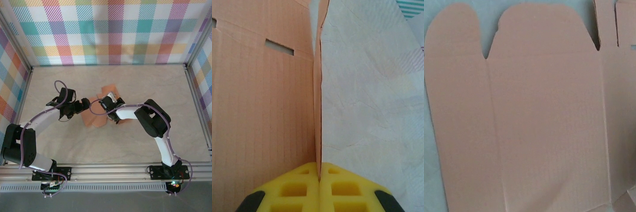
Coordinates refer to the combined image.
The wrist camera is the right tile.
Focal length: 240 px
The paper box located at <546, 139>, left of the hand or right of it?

right

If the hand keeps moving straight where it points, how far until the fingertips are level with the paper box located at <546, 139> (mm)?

99mm

